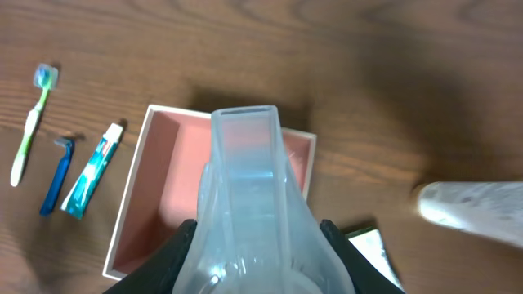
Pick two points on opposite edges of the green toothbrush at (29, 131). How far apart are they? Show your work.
Real size ≈ 19.1 cm
Endpoints: (14, 186), (49, 65)
Size in the image = √((49 - 14)² + (186 - 65)²) = 126 px
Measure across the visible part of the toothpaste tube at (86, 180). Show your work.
Real size ≈ 14.1 cm
Endpoints: (70, 213), (115, 124)
Size in the image = √((115 - 70)² + (213 - 124)²) = 100 px
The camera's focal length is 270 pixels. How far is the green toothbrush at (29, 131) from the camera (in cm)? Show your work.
Depth = focal length · real size / size in the image = 270 · 19.1 / 126 = 40.9 cm
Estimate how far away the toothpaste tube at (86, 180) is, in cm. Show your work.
Depth = focal length · real size / size in the image = 270 · 14.1 / 100 = 38.1 cm
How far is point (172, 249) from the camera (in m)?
0.069
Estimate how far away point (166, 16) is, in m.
0.418
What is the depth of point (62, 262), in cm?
37.2
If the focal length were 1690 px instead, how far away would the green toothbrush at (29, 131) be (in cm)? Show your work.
Depth = focal length · real size / size in the image = 1690 · 19.1 / 126 = 256.2 cm
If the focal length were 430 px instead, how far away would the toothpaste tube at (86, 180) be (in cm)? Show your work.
Depth = focal length · real size / size in the image = 430 · 14.1 / 100 = 60.6 cm
